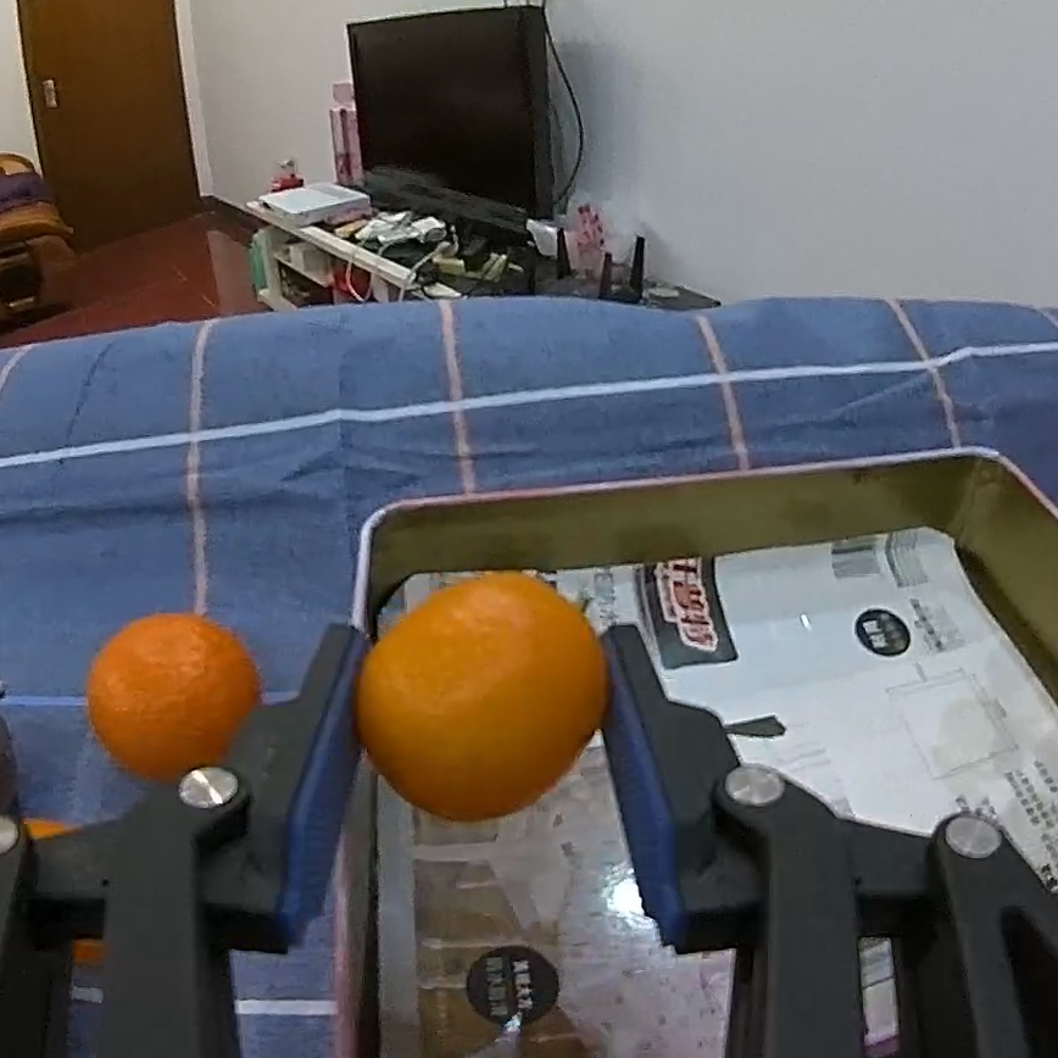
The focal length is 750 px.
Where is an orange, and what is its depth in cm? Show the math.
Position in the image: (485, 689)
Edges: (393, 786), (573, 606)
Span in the image = √((573 - 393)² + (786 - 606)²) = 255 px
Actual span ≈ 3.6 cm
Distance from the camera = focal length × actual span / span in the image = 750 × 3.6 / 255 = 10.6 cm
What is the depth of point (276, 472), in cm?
23.3
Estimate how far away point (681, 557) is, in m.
0.219
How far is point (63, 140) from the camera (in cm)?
332.5
